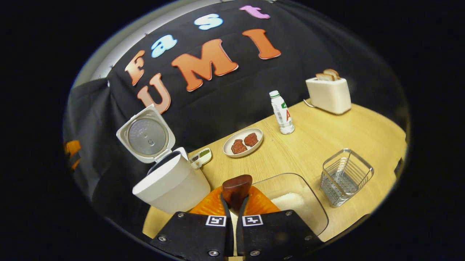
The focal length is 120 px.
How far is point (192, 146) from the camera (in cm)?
87.8
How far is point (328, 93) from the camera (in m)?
0.300
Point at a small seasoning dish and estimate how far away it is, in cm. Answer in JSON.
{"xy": [201, 158], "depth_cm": 57.9}
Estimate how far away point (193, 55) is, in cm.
53.4
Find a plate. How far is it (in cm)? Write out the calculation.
Position in the image: (244, 132)
Endpoints: (224, 152), (262, 133)
Size in the image = √((262 − 224)² + (152 − 133)²) = 42 px
Physical size ≈ 19.2 cm
Distance from the camera = focal length × physical size / size in the image = 120 × 19.2 / 42 = 54.9 cm
